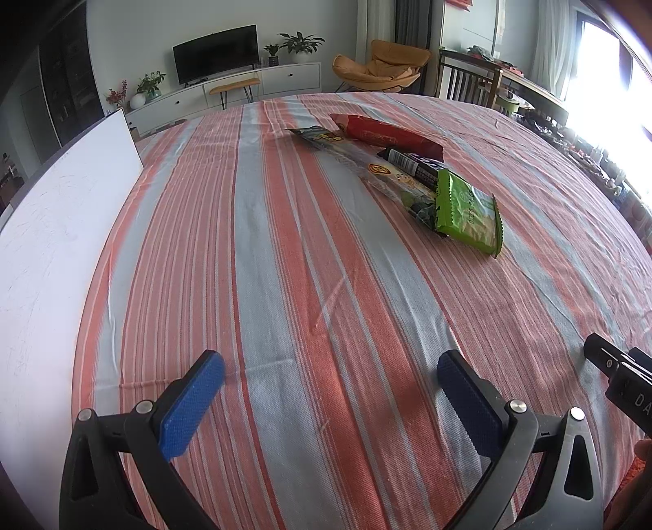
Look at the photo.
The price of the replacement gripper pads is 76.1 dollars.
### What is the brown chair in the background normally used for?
Sitting on

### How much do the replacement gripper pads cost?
76.1 dollars

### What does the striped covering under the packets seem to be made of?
Fabric

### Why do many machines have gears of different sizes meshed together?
Gears of different sizes let a machine trade speed for turning force, or the other way round.

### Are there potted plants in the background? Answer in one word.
Yes

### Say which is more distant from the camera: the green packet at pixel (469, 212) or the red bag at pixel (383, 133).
the red bag

